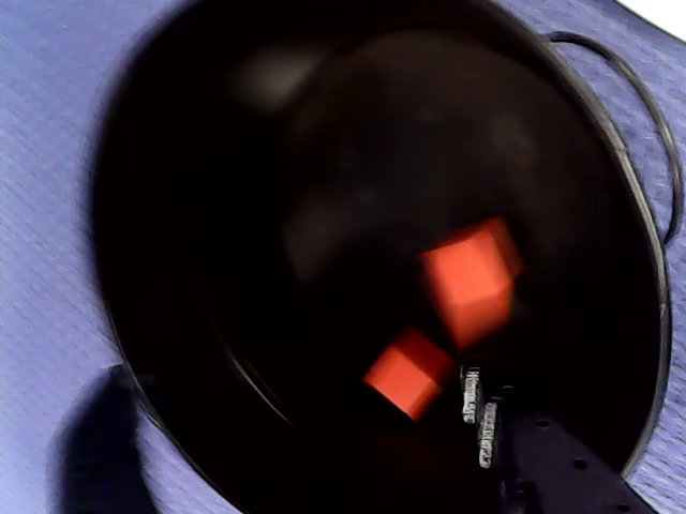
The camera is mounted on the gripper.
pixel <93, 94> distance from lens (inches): 9.7
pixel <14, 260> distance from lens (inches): 10.4
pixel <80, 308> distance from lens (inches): 10.6
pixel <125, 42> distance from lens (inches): 9.4
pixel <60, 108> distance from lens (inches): 9.8
